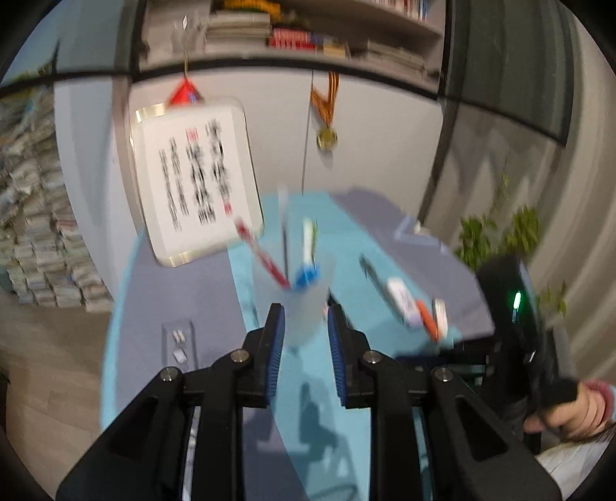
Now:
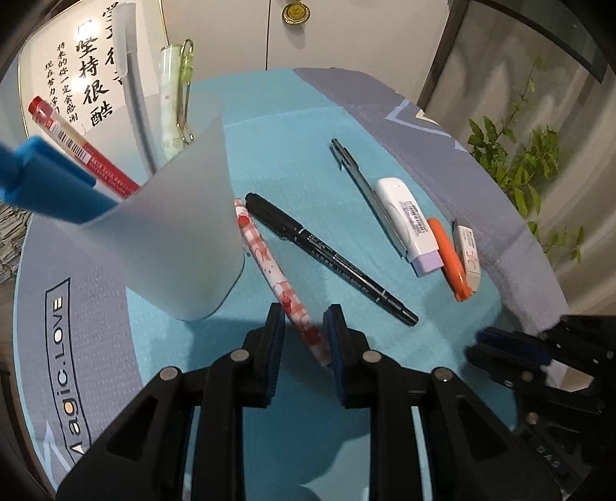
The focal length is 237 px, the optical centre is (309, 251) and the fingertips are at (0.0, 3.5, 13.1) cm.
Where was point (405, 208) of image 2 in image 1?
[402, 294]
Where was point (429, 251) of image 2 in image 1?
[415, 318]
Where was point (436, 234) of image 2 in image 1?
[420, 308]
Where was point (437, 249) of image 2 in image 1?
[420, 316]
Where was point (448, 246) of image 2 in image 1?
[428, 314]
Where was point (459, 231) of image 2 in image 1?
[435, 305]
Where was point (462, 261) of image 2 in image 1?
[436, 321]
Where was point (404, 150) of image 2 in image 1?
[404, 260]
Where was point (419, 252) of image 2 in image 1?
[409, 319]
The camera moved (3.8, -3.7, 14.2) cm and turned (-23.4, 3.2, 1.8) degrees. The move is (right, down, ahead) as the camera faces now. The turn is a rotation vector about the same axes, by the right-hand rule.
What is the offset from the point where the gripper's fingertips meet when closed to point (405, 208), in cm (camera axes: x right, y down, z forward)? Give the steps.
Same point in image 1: (402, 294)
Lens distortion: too large to triangulate
Depth by eye ≈ 15.5 cm
Right of the camera ≈ 6.8 cm
Down from the camera ≈ -3.0 cm
From the fingertips = (right, down, depth) − fingertips = (6.8, -3.0, 15.5) − (0.0, 3.5, 13.1) = (6.8, -6.5, 2.4) cm
Is that point where the fingertips would close? no
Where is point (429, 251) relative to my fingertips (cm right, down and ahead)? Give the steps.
Same point in image 1: (415, 318)
Lens distortion: too large to triangulate
Depth by eye ≈ 14.5 cm
Right of the camera ≈ 8.1 cm
Down from the camera ≈ 0.0 cm
From the fingertips = (right, down, depth) − fingertips = (8.1, 0.0, 14.5) − (0.0, 3.5, 13.1) = (8.1, -3.5, 1.4) cm
Is that point where the fingertips would close? no
